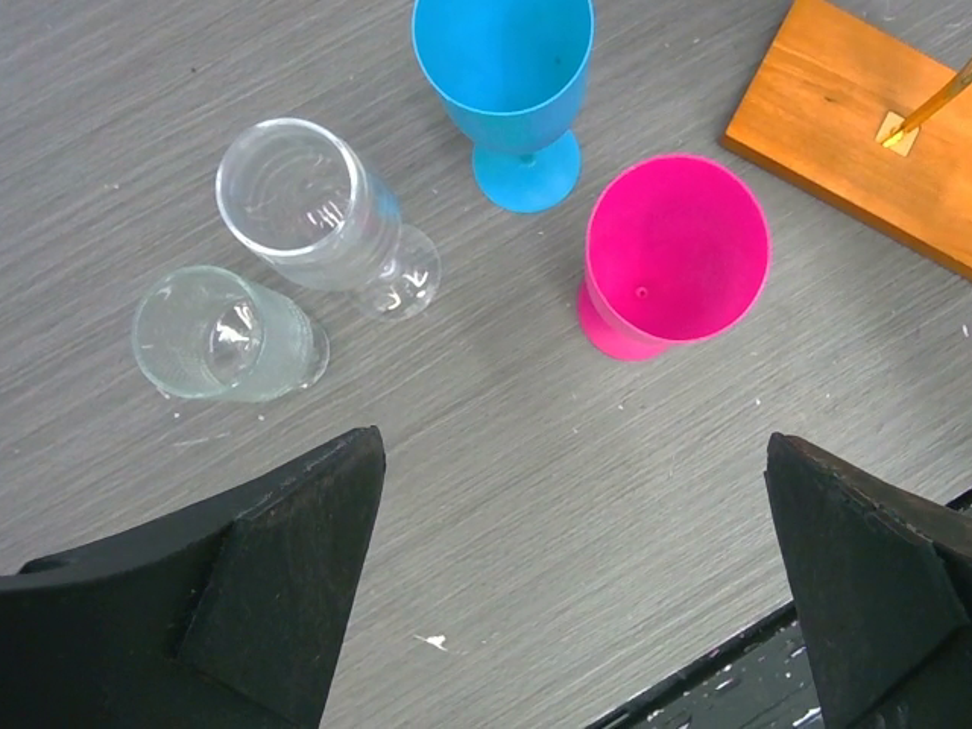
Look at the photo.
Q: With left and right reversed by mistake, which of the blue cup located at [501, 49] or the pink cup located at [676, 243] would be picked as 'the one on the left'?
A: The pink cup.
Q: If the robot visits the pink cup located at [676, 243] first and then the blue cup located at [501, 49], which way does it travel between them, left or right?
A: Left.
